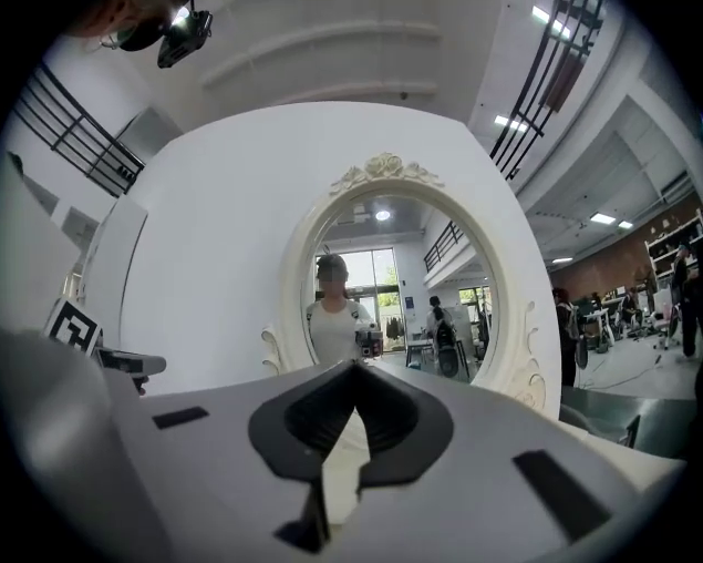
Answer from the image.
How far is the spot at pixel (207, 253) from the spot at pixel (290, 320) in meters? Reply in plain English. It comes to 0.426 m.
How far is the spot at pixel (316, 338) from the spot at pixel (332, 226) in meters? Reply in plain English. It comes to 0.272 m.
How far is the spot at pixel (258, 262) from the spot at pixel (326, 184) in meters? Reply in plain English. It comes to 0.301 m.
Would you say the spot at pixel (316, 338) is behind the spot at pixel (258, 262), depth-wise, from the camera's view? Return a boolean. false
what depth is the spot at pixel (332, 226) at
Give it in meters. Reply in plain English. Looks like 0.415 m.
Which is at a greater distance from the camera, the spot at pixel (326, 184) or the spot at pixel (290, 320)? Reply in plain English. The spot at pixel (326, 184) is more distant.
